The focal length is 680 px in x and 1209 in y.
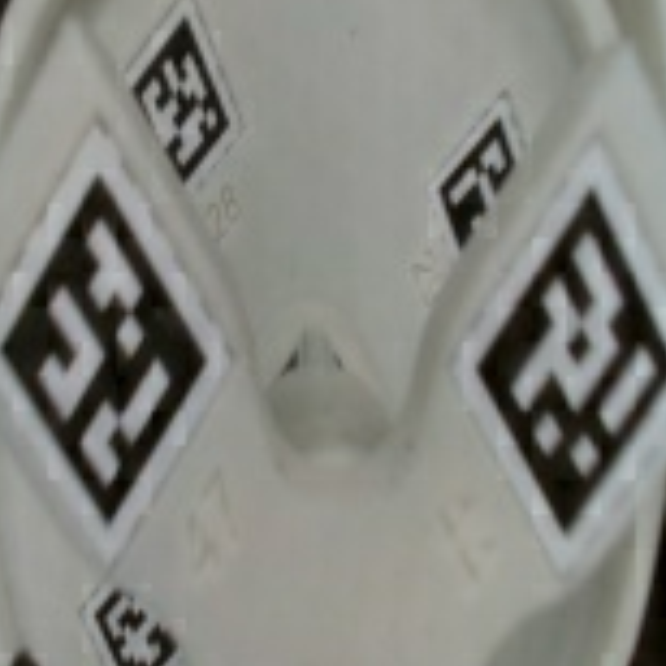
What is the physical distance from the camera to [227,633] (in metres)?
0.096

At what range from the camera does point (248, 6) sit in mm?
187

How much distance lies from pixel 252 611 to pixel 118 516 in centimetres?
2.0

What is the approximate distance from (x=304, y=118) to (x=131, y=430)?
109 mm

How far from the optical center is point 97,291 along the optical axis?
0.092 metres

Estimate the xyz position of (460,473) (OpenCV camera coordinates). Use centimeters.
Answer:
(1.8, 1.1, 9.6)

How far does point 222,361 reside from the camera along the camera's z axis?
3.69 inches

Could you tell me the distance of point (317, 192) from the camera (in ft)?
0.640

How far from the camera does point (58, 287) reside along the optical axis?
9.2 cm

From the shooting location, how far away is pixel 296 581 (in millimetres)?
96

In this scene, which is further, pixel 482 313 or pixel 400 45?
pixel 400 45

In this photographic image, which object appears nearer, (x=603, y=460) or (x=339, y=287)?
(x=603, y=460)

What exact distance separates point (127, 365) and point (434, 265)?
0.400 feet

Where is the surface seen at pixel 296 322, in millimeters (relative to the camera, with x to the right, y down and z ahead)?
(-11, -2, 198)

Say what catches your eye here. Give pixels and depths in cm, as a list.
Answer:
- disc (175, 88): 18.8 cm

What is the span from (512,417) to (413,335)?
0.348 feet

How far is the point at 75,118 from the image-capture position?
0.090 meters
